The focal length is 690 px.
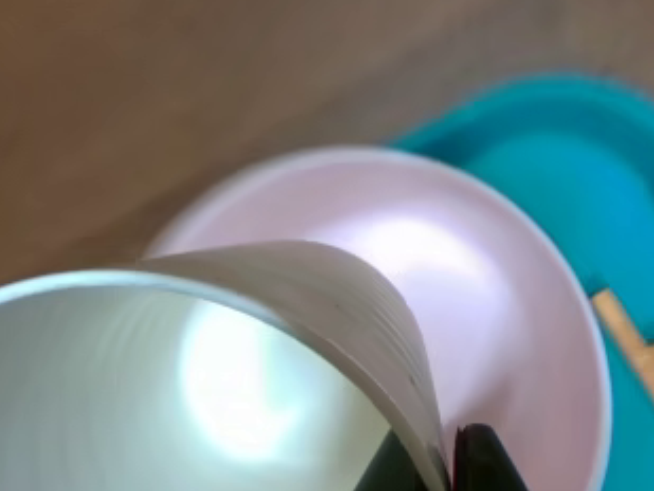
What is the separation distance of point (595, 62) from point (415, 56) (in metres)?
0.057

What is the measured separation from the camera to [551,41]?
0.208m

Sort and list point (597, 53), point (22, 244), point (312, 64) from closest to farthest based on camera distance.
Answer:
point (597, 53) < point (312, 64) < point (22, 244)

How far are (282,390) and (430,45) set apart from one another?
11.8 cm

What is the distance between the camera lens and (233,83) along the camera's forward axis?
0.232 metres

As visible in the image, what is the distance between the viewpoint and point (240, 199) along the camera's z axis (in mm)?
227

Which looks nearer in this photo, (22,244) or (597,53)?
(597,53)

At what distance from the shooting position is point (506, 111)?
0.198m

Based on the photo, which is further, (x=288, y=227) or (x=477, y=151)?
(x=288, y=227)

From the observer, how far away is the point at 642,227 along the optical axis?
0.196 m

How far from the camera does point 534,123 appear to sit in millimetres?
199

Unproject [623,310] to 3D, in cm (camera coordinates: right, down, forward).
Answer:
(8.8, 2.0, 19.5)

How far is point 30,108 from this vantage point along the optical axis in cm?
24.9

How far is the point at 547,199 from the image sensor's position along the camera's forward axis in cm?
20.2

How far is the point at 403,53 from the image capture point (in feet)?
0.719

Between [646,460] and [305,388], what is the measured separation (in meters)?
0.107

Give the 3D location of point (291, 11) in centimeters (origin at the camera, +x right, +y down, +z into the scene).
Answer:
(-1.1, -7.7, 22.8)

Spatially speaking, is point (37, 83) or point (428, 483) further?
point (37, 83)

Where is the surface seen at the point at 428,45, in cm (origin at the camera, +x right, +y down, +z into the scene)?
(3.3, -6.4, 21.7)

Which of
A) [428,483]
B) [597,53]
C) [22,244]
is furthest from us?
[22,244]

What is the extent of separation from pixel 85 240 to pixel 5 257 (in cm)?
2.9

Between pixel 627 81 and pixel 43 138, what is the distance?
193 millimetres

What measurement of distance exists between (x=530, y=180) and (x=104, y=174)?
14.0 centimetres
